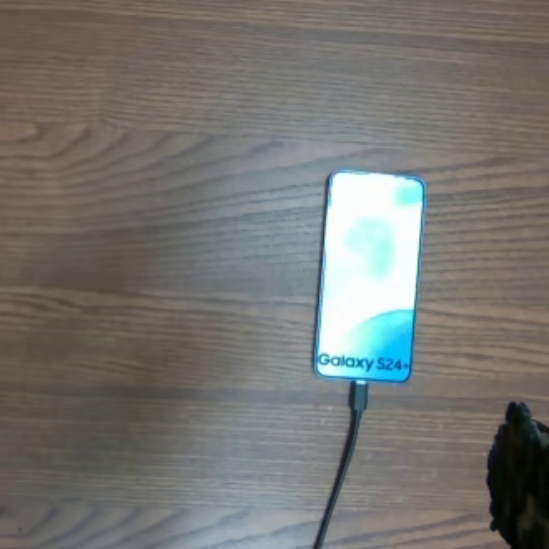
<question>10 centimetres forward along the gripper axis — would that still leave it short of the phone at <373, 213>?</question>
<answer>yes</answer>
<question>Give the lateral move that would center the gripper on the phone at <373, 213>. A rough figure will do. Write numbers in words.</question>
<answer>right by ten centimetres</answer>
